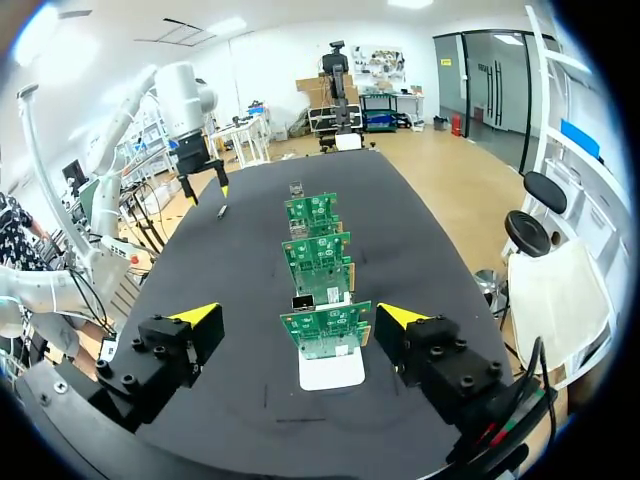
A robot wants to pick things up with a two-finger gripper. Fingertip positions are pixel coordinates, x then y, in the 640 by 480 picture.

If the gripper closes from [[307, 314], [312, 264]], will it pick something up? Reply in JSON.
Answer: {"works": false, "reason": "finger_hits_object"}

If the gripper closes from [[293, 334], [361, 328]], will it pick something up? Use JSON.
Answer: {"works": false, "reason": "finger_hits_object"}

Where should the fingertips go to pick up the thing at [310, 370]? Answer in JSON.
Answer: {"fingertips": [[275, 333], [381, 327]]}

